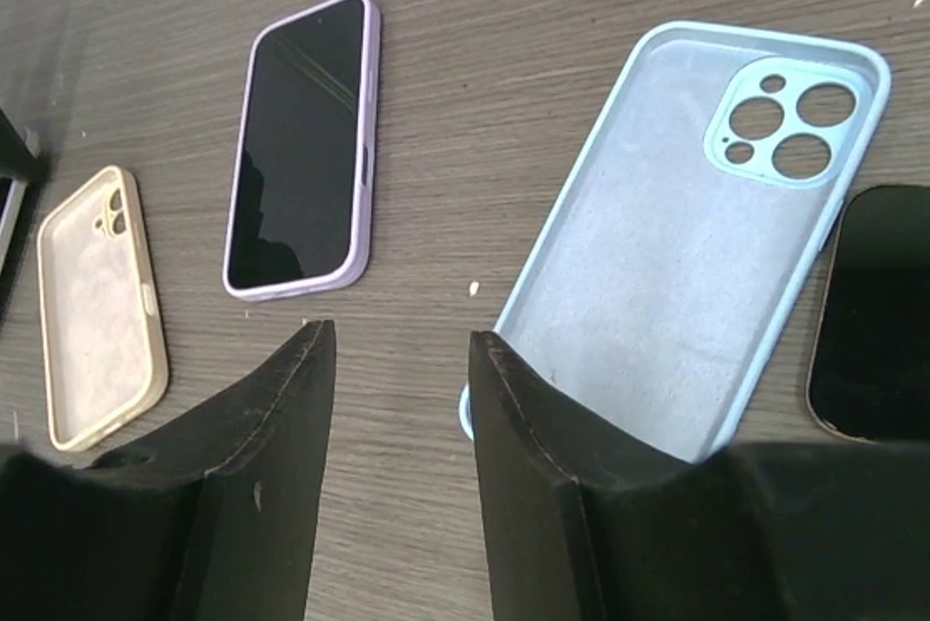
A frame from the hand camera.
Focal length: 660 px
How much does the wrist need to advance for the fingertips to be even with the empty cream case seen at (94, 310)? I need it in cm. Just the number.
13.0
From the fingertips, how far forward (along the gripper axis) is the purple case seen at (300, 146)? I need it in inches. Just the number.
6.2
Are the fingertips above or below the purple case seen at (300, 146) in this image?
Below
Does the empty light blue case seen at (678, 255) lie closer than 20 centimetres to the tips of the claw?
Yes
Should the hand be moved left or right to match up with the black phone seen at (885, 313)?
right
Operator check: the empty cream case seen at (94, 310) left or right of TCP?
left
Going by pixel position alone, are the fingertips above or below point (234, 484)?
Above
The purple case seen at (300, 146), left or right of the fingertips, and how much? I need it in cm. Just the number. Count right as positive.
-4.9
